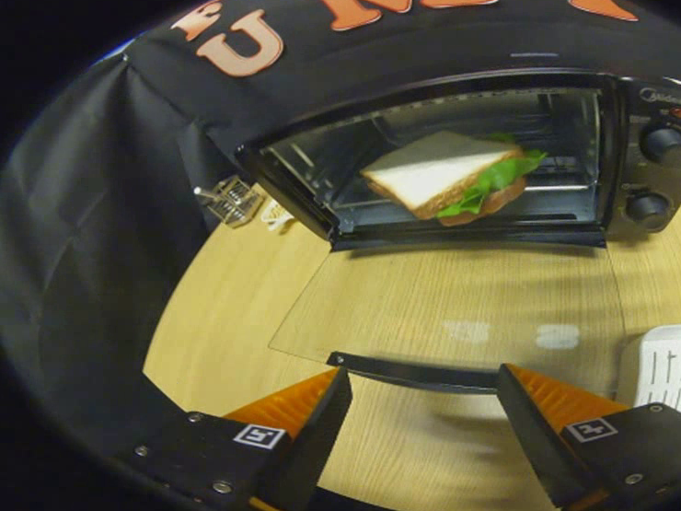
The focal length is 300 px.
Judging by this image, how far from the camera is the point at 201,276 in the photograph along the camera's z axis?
639 mm

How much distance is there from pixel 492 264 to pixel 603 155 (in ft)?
0.504

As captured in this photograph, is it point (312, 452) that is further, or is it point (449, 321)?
point (449, 321)

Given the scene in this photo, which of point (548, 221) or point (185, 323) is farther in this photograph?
point (185, 323)

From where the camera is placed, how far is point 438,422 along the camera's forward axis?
0.193 metres

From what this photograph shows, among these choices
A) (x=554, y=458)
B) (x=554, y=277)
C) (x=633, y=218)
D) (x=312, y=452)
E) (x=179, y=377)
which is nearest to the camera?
(x=554, y=458)

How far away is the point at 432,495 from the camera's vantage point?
151 mm

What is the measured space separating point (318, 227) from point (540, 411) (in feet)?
0.998

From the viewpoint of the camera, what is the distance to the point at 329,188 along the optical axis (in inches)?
13.15

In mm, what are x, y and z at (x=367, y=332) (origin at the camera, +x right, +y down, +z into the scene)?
(25, 87, 289)

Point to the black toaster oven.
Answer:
(468, 157)

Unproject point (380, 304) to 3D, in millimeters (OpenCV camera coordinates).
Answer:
(40, 57, 302)

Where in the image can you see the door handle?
(412, 374)

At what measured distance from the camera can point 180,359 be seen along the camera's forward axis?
48.3 centimetres

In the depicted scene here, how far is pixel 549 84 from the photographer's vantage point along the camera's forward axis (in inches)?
4.55

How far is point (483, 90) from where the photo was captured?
0.468 ft

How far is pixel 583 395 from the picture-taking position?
3.04 inches

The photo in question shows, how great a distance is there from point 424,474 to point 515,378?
14.6cm

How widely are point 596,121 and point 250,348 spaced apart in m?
0.454
